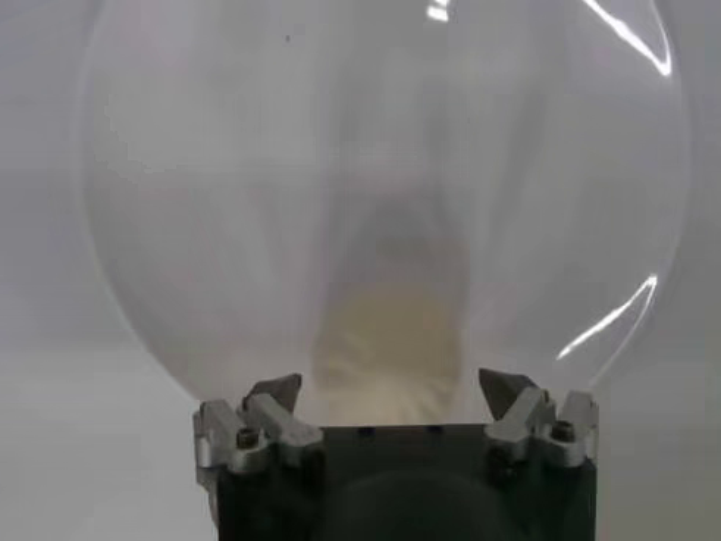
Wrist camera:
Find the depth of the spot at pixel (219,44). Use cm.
25.1 cm
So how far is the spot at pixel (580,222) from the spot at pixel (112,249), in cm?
25.2 cm
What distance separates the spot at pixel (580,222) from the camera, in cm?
27.7 cm
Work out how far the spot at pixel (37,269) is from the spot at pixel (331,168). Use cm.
16.4 cm
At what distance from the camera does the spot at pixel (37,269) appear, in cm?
26.0 cm
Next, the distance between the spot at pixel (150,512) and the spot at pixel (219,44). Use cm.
25.8 cm
